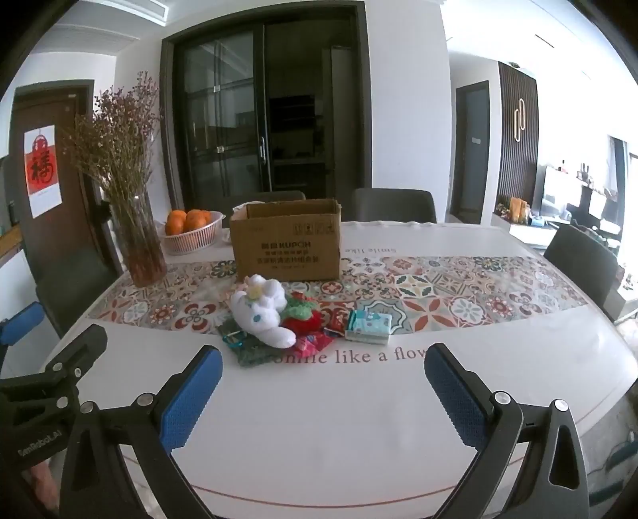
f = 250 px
**Question:** At what distance from the camera does the surface at <518, 242> appear, in inches? Return JSON.
**Answer:** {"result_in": 28.6}

**Question:** If you measured from the camera, would the surface at <455, 190> or the surface at <246, 315> be closer? Return JSON.
**Answer:** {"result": "surface at <246, 315>"}

**Question:** Let me check the distance from the surface at <455, 190> to the surface at <490, 168>. [inches] Return JSON.
**Answer:** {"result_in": 39.2}

**Question:** Estimate the camera's range to the surface at <455, 314>. [inches] Return JSON.
**Answer:** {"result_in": 16.8}

**Question:** What depth does the camera see the surface at <490, 168> at, in inches? Return JSON.
**Answer:** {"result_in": 90.2}

